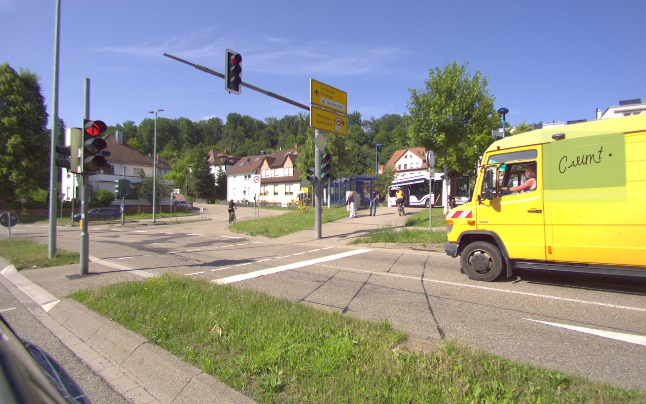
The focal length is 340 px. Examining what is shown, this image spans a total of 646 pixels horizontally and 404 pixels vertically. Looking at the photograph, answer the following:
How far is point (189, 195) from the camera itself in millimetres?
76203

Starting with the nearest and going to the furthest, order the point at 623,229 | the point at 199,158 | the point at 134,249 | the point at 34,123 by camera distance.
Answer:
1. the point at 623,229
2. the point at 134,249
3. the point at 34,123
4. the point at 199,158

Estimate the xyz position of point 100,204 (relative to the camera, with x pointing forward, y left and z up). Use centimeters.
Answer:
(3949, 2556, -37)

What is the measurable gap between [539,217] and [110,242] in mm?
17936

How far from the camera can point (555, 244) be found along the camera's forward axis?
553cm

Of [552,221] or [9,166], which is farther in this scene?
[9,166]

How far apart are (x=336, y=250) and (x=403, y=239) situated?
2.32 metres

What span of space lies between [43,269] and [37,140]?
128 ft

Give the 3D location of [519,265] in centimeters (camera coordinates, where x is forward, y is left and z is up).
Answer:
(633, -380, -119)

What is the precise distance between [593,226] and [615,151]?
1.24m

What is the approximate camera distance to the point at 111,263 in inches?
374

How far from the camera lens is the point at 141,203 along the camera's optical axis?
47.3 m

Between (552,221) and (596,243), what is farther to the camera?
(552,221)

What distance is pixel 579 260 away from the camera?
210 inches

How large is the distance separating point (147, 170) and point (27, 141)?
53.0 ft

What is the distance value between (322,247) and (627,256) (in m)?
8.67

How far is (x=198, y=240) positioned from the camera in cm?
1653

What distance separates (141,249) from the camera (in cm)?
1318

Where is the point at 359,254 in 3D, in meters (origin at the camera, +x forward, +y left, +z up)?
(10.28, -1.26, -1.60)

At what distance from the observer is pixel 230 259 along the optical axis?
1031 centimetres

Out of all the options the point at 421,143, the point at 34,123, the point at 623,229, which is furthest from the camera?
the point at 34,123

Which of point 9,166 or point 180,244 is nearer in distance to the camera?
point 180,244

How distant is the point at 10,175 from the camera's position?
35.4 meters
